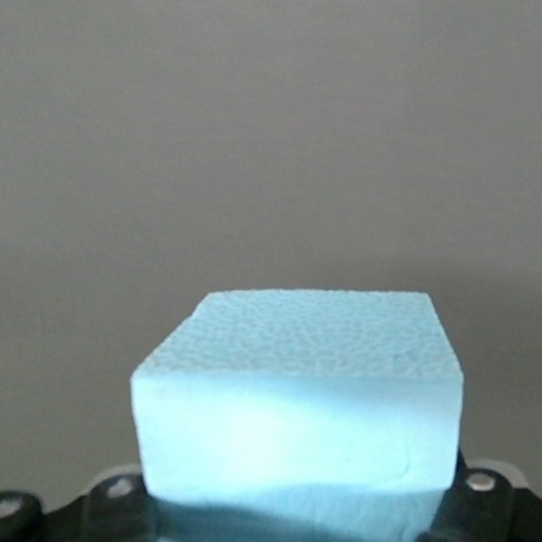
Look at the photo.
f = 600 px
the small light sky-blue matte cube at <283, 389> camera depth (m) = 0.117
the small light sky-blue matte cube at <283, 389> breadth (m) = 0.062
